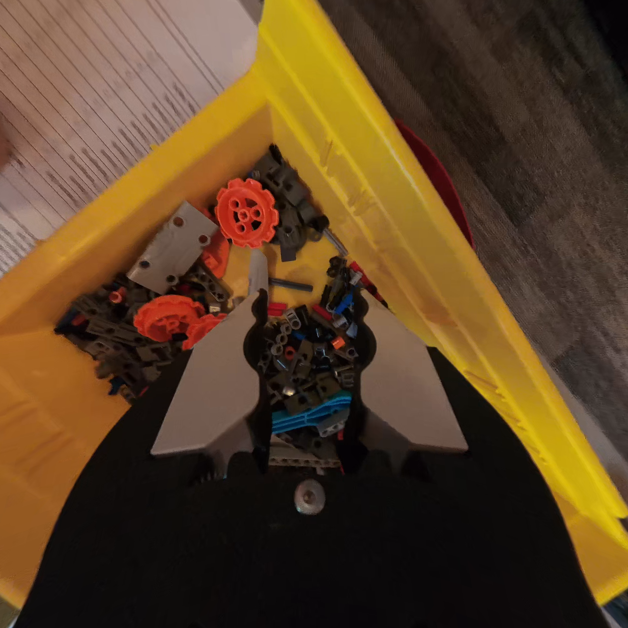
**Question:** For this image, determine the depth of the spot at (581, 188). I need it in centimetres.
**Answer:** Roughly 90.7 centimetres from the viewpoint.

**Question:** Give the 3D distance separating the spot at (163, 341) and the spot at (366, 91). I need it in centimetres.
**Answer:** Roughly 16.7 centimetres in a straight line.

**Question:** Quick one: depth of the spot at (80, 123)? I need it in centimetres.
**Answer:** That's 16.3 centimetres.

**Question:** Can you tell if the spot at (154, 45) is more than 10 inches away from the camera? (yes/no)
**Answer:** no

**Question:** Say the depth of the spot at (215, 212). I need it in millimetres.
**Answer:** The camera is 168 millimetres from the spot at (215, 212).

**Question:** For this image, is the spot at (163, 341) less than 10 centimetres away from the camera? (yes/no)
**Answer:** no

